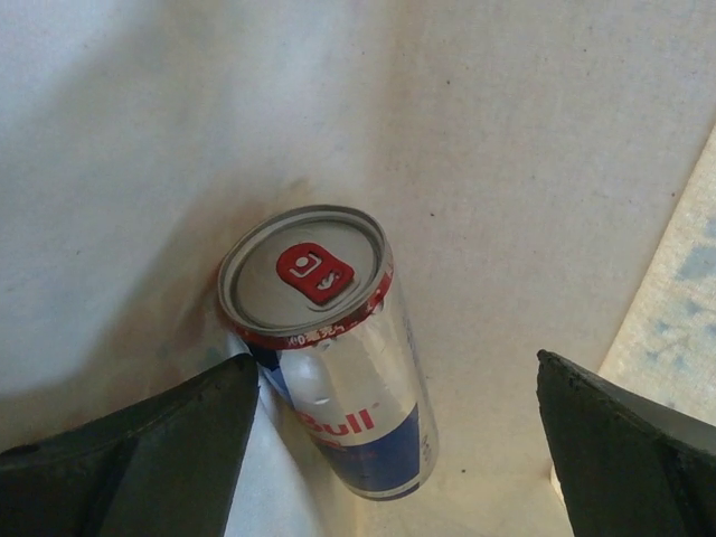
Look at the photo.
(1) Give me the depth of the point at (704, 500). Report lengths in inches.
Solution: 2.4 in
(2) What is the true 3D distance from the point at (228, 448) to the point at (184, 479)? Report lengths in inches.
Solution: 0.9 in
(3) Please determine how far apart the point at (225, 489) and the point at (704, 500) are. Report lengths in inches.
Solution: 4.0 in
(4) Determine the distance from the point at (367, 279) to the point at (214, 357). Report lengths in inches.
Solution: 2.0 in
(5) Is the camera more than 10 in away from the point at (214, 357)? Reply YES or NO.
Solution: NO
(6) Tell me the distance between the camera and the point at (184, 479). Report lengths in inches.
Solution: 3.8 in
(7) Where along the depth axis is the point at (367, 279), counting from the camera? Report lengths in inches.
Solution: 4.5 in
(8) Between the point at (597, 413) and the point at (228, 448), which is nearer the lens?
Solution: the point at (597, 413)
